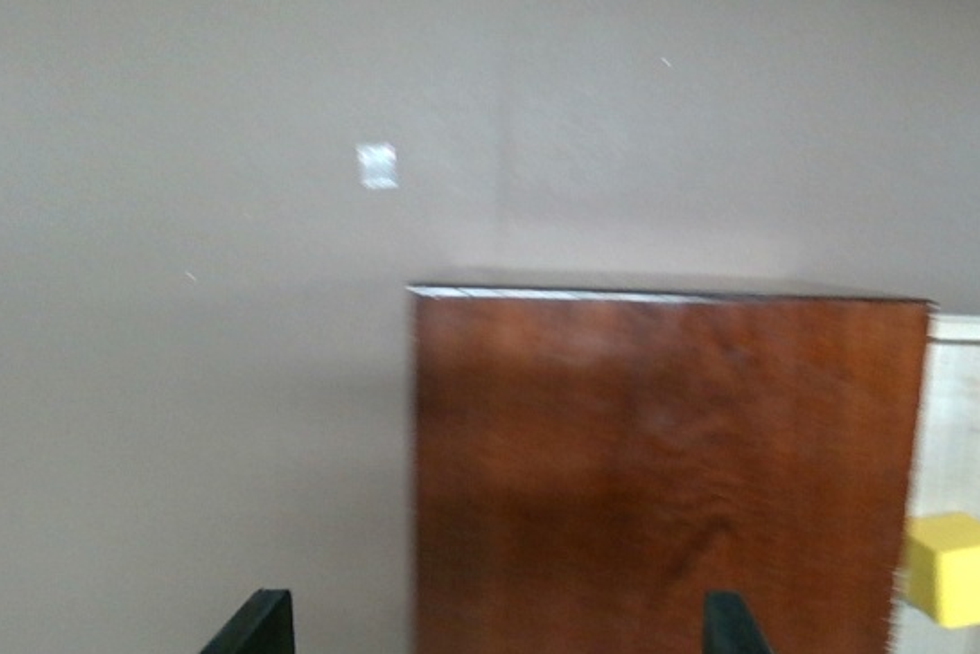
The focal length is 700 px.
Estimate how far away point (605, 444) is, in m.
0.34
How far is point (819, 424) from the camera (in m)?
0.35
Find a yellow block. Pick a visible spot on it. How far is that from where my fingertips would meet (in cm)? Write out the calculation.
Where the fingertips would meet: pixel (500, 616), depth ≈ 16.4 cm
Yellow block: pixel (962, 568), depth ≈ 40.5 cm
Forward = object depth − fingertip depth = 40.5 − 16.4 = 24.1 cm
Right of the fingertips ≈ 25.6 cm
Down from the fingertips ≈ 6.4 cm
Distance = √(forward² + right² + down²) = √(24.1² + 25.6² + 6.4²) = 35.7 cm
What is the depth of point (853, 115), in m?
0.53
